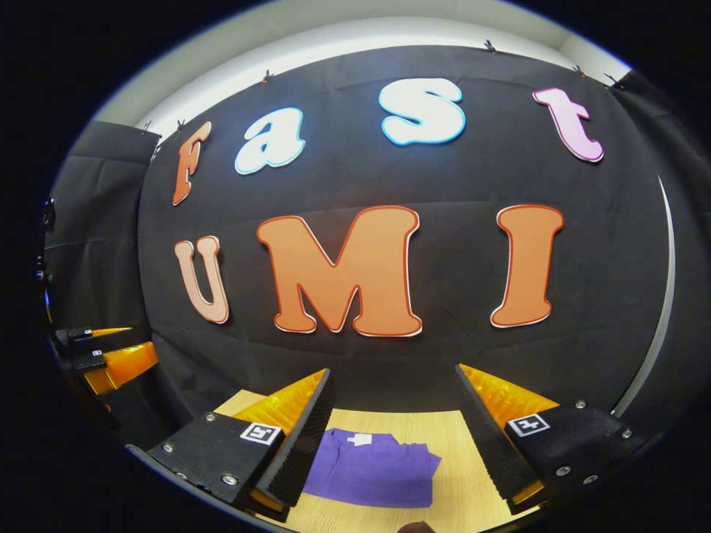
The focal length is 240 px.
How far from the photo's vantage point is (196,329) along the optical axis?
26.06 inches

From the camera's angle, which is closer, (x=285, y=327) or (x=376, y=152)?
(x=376, y=152)

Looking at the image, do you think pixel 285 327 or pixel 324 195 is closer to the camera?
pixel 324 195

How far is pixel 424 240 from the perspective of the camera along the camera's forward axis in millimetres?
429

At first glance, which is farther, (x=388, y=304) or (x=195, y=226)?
(x=195, y=226)

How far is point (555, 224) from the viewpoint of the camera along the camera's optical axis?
35.4 cm

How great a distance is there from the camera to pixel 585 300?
0.370 metres

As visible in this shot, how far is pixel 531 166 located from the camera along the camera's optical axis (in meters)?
0.343

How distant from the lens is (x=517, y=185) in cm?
36.1

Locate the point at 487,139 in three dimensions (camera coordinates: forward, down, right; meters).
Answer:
(0.357, -0.293, 0.251)

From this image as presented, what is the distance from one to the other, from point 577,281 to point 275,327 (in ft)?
2.478

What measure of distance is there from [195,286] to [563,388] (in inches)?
48.57

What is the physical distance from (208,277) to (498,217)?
72.7 centimetres

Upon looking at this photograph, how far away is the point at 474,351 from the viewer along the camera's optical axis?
477 mm

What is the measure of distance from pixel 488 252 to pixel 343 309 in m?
0.327

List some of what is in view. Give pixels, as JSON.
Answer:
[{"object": "folded garment", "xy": [375, 474]}, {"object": "bench", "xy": [456, 474]}]

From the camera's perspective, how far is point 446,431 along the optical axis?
0.492 m

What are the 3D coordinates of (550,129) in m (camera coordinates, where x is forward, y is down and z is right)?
(0.301, -0.359, 0.414)
